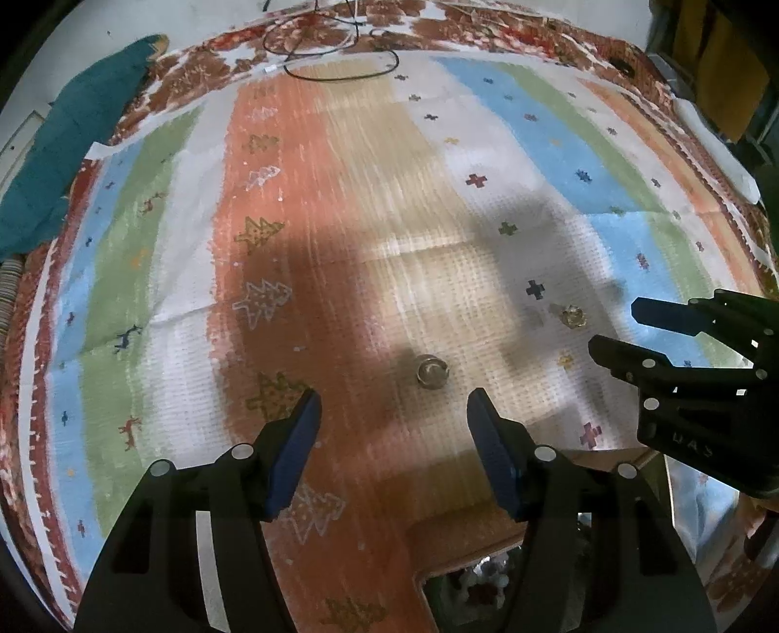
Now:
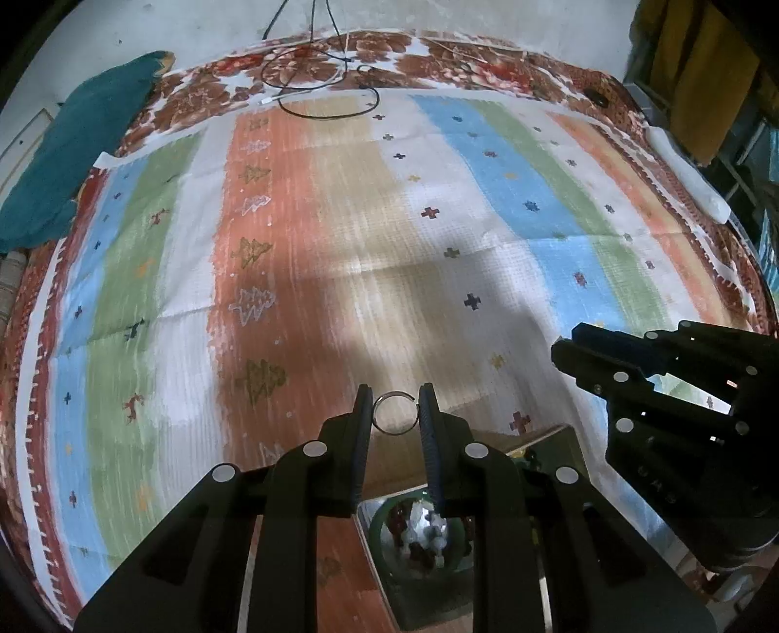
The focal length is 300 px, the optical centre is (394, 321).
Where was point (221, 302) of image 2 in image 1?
[223, 300]
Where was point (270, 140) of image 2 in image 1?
[278, 106]
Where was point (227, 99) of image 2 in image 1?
[227, 73]
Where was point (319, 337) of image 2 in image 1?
[351, 339]
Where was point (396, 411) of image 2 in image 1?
[451, 427]
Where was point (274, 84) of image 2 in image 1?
[279, 52]
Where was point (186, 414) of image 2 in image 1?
[190, 441]
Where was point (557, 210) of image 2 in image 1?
[609, 181]
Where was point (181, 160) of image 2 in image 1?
[178, 139]
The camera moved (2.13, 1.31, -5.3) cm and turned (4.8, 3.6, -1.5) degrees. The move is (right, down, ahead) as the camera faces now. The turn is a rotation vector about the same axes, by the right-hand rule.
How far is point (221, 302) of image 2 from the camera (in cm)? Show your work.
In image 1: (223, 300)
Lens distortion: too large to triangulate
Estimated depth ≈ 23.5 cm
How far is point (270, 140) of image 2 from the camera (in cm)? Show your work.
In image 1: (278, 106)
Lens distortion: too large to triangulate
Estimated depth ≈ 34.8 cm
